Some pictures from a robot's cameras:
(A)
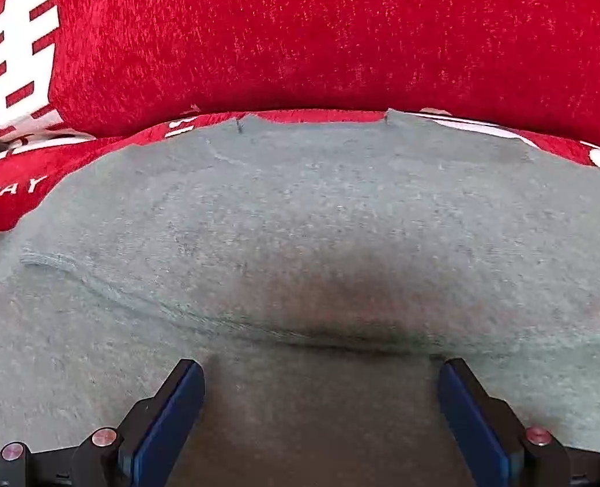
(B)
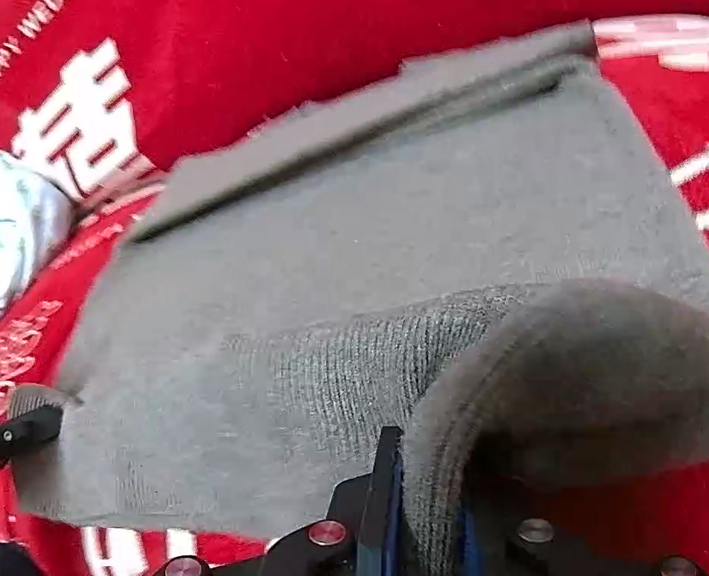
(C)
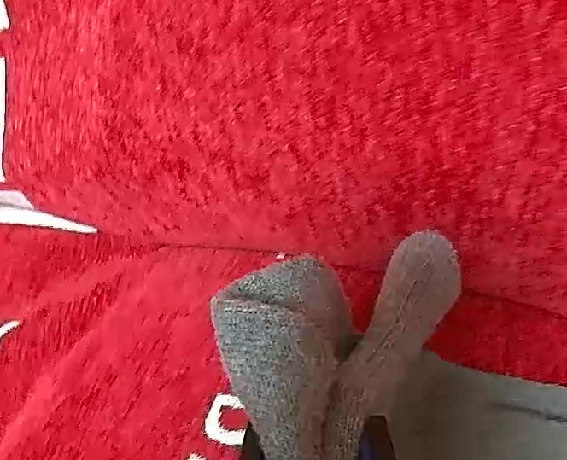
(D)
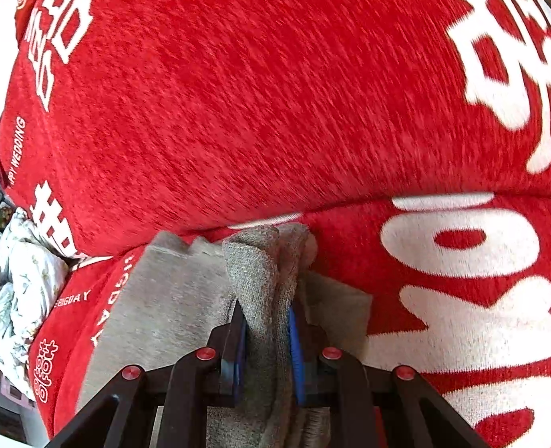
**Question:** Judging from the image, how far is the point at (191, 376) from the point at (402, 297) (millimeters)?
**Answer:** ~137 millimeters.

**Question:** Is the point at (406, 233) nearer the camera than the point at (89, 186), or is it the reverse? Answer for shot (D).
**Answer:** The point at (406, 233).

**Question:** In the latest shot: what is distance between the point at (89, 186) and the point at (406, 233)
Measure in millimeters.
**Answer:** ~352 millimeters.

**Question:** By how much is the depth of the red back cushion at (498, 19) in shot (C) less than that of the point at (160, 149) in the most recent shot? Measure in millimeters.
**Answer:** 34 millimeters.

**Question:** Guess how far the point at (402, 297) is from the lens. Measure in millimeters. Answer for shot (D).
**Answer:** ~143 millimeters.

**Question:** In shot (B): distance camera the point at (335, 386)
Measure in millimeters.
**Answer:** ~137 millimeters.

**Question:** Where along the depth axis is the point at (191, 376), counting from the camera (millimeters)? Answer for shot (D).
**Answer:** ~61 millimeters.

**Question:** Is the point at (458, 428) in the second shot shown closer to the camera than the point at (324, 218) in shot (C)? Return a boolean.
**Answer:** True

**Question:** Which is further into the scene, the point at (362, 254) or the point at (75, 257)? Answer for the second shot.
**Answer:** The point at (75, 257).

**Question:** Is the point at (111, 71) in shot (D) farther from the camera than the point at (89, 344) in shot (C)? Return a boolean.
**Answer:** False

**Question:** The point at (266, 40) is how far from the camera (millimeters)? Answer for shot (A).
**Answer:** ~266 millimeters.

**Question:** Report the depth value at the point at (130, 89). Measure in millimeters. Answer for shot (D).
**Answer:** ~155 millimeters.

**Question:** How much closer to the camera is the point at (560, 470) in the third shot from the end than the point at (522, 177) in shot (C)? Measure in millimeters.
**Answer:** 64 millimeters.

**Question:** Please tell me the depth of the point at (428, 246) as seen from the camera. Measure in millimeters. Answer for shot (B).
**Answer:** ~200 millimeters.

